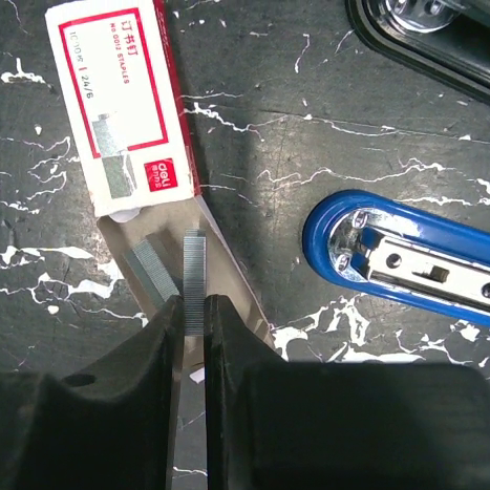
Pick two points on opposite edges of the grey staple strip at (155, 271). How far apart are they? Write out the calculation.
Real size ≈ 1.1 cm
Edge pixels: (140, 281), (164, 266)
Size in pixels = √((164 − 140)² + (281 − 266)²) = 28 px
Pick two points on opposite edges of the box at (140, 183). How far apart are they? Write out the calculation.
Real size ≈ 3.8 cm
Edge pixels: (91, 199), (194, 166)
Size in pixels = √((194 − 91)² + (199 − 166)²) = 108 px
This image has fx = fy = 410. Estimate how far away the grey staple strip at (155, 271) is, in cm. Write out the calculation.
Depth = focal length × real size ÷ size in pixels = 410 × 1.1 ÷ 28 = 16.1 cm
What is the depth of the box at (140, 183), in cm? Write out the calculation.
Depth = focal length × real size ÷ size in pixels = 410 × 3.8 ÷ 108 = 14.4 cm
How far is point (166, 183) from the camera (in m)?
0.143
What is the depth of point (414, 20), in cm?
13.6
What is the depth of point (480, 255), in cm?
15.4
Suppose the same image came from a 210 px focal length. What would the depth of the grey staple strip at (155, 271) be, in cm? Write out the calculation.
Depth = focal length × real size ÷ size in pixels = 210 × 1.1 ÷ 28 = 8.3 cm
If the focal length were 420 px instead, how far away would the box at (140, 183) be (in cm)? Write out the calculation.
Depth = focal length × real size ÷ size in pixels = 420 × 3.8 ÷ 108 = 14.8 cm
